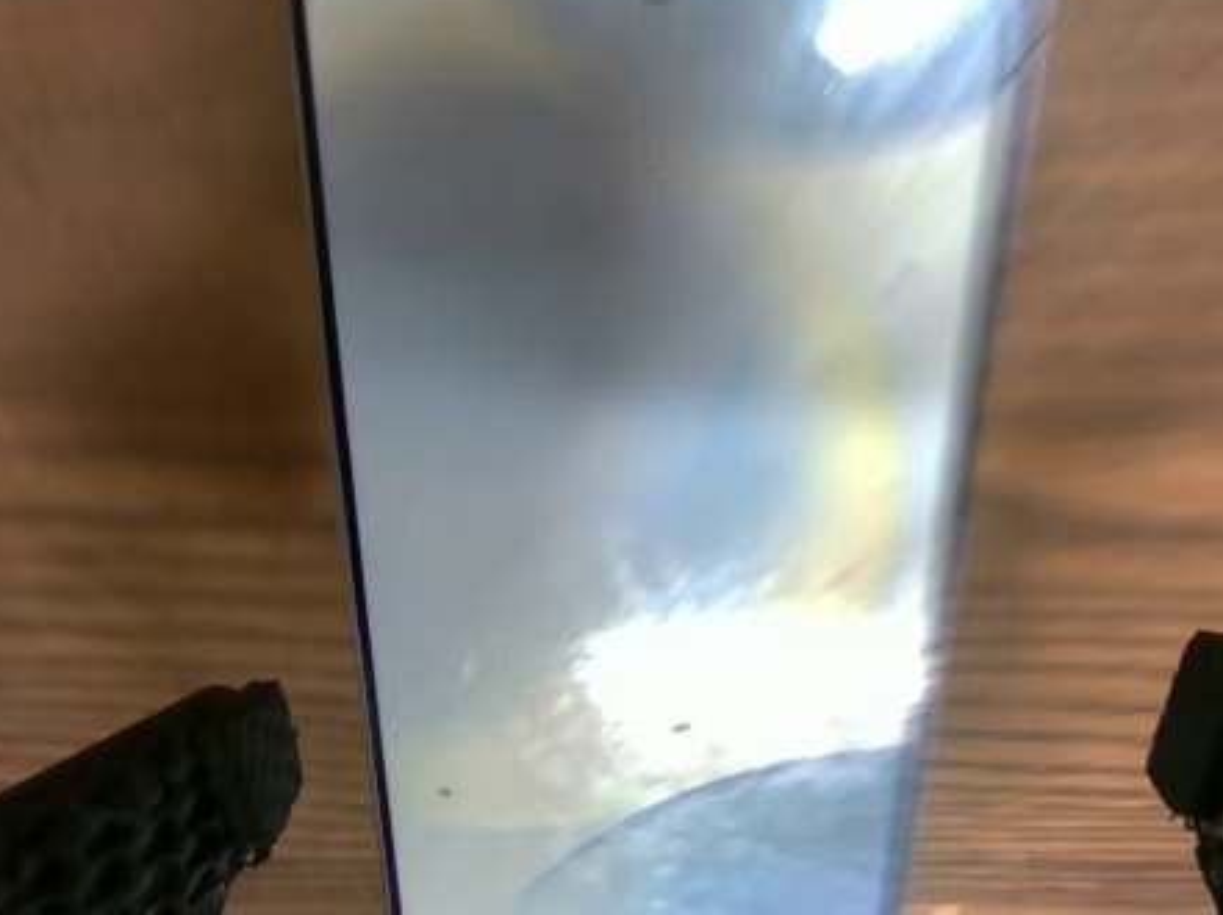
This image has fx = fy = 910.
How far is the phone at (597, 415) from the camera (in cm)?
11.2
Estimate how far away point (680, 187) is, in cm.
9.8
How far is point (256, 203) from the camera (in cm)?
10.3
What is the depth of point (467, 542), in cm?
11.3
